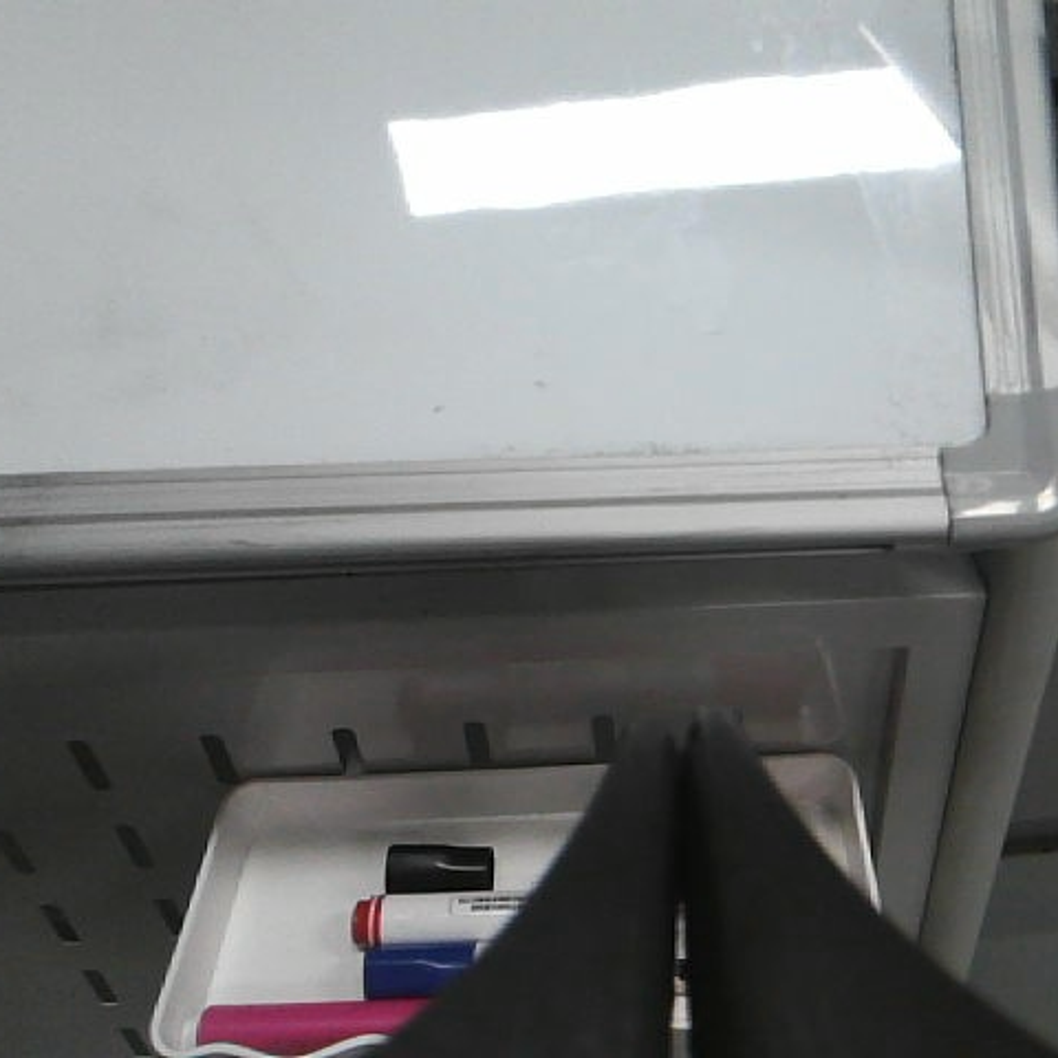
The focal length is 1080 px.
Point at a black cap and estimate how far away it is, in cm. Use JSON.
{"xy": [417, 869], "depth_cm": 33.7}
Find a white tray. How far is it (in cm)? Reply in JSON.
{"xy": [294, 854], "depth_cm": 34.2}
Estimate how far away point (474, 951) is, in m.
0.316
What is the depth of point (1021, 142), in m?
0.238
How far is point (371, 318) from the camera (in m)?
0.236
